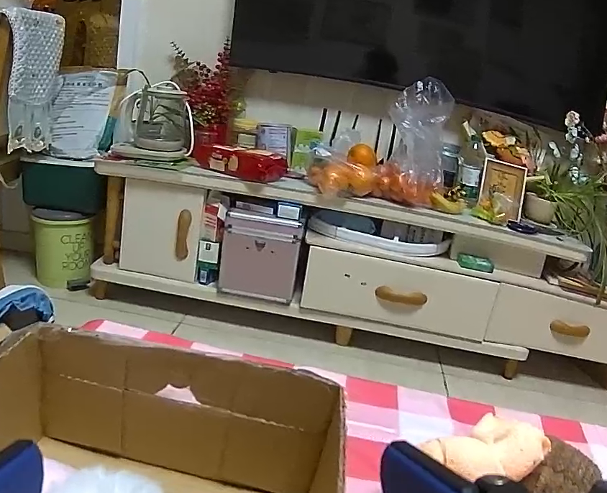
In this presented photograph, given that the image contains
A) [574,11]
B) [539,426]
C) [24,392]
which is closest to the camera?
[24,392]

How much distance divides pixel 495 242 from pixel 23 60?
51.24 inches

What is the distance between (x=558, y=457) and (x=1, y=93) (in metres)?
1.400

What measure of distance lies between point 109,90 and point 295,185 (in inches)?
26.62

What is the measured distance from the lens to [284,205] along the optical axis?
1347mm

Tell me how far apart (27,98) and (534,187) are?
1.429m

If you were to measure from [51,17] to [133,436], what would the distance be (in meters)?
1.419

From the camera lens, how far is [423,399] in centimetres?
48.3

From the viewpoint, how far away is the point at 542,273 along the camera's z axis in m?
1.386

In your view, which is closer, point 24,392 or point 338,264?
point 24,392

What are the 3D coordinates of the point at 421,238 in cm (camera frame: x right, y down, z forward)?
(31.1, -2.4, 138.3)

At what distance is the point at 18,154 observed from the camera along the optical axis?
143.1 centimetres

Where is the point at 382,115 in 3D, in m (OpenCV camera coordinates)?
(0.239, -0.390, 1.549)

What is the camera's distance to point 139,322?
1374 millimetres

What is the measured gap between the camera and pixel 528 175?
4.810 feet

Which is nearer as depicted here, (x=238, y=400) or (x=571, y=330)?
(x=238, y=400)

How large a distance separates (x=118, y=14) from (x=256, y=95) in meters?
0.517

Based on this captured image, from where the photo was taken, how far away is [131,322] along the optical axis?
1369 millimetres

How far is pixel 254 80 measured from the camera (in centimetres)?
154.0

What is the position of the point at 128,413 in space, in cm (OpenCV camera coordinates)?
(-11.2, 10.8, 32.1)

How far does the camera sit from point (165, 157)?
1.393 meters

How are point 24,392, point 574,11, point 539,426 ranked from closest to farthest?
point 24,392, point 539,426, point 574,11

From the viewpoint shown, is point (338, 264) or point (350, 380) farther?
point (338, 264)
